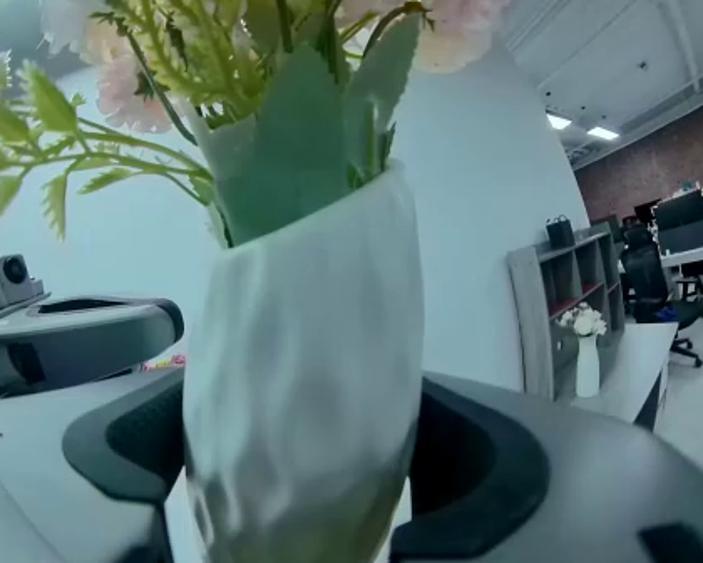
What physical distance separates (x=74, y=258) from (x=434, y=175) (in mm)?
1319

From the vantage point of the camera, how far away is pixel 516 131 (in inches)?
44.13

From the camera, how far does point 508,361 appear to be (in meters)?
0.960

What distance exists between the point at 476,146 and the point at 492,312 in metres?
0.709

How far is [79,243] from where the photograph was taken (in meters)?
0.526

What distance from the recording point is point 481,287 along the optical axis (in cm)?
93.7

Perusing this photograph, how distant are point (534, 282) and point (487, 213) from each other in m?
0.325

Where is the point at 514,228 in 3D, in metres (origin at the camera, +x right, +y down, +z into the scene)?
(0.718, -0.212, 1.024)

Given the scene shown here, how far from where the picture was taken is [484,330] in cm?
92.9

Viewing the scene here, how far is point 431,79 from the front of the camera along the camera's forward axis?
3.203 ft

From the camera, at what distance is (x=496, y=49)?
121.4 cm

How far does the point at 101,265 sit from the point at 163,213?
0.264 meters

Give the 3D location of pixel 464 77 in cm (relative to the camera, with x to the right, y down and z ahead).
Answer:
(63.7, -102.9, 105.3)

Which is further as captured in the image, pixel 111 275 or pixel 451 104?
pixel 451 104

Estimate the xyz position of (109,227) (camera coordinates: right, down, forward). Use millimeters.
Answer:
(-750, -154, 560)

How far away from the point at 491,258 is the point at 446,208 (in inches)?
10.76

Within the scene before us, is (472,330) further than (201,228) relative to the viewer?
Yes

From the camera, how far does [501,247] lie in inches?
38.85

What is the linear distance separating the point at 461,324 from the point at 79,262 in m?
1.314

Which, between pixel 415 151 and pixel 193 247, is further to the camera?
pixel 415 151

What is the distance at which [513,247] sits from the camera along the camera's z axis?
1.008 metres
